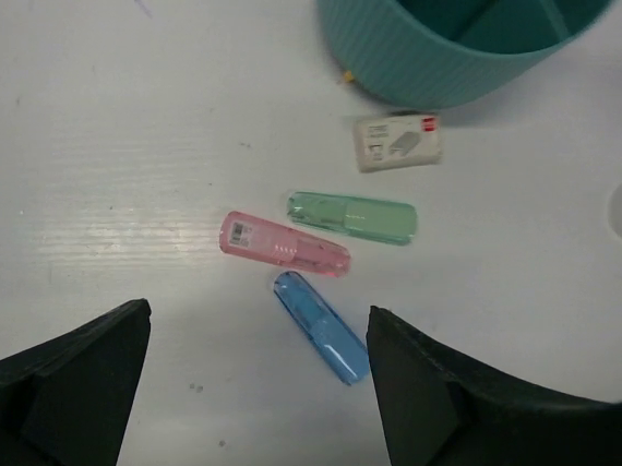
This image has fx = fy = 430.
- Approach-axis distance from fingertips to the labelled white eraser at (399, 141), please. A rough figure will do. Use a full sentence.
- Counting only the direction the gripper points, the labelled white eraser at (399, 141) is ahead of the jaw tips by 16 centimetres.
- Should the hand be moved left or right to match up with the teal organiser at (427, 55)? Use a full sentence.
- The teal organiser at (427, 55) lies to the gripper's right.
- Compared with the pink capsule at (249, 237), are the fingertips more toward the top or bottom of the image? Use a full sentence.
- The fingertips are closer to the bottom edge than the pink capsule at (249, 237).
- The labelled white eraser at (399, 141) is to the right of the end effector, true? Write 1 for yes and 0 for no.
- 1
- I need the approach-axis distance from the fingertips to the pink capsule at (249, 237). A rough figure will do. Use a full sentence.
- The pink capsule at (249, 237) lies ahead of the gripper tips, along the gripper axis, by 10 centimetres.
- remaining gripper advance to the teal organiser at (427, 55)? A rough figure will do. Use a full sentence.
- The fingertips would come level with the teal organiser at (427, 55) after a forward move of 13 centimetres.
